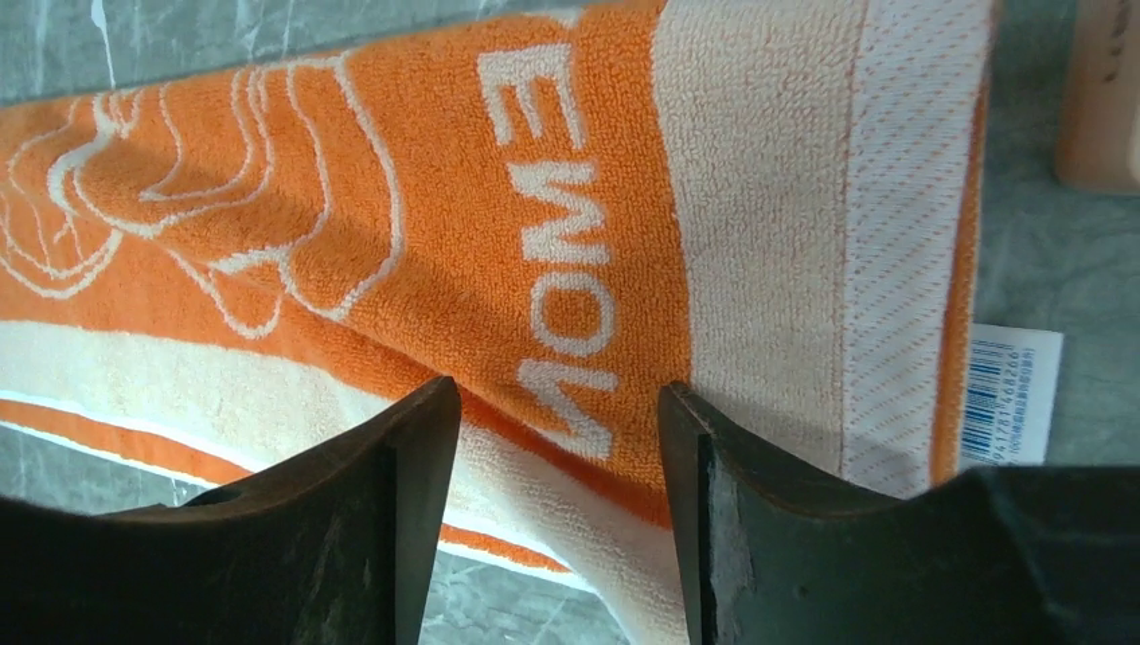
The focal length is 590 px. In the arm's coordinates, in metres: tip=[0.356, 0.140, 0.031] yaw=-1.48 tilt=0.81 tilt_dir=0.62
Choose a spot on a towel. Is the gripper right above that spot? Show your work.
Towel: at (572, 207)
Going straight down, the gripper lands at: (572, 385)
Error right in the image ≈ 0.000 m
Error up in the image ≈ 0.046 m
Image right, in the arm's axes = (cos(yaw), sin(yaw)) = (cos(-1.48), sin(-1.48)) = (0.091, -0.996)
Image up, in the arm's axes = (-sin(yaw), cos(yaw)) = (0.996, 0.091)
Move = error right × image right + error up × image up = 0.000 × (0.091, -0.996) + 0.046 × (0.996, 0.091) = (0.046, 0.004) m
Target = tip + move = (0.356, 0.140) + (0.046, 0.004) = (0.402, 0.144) m
Distance to move = √(0.046² + 0.004²) = 0.046 m
Lined up (within 0.02 m)? 0.046 ≥ 0.02, so no
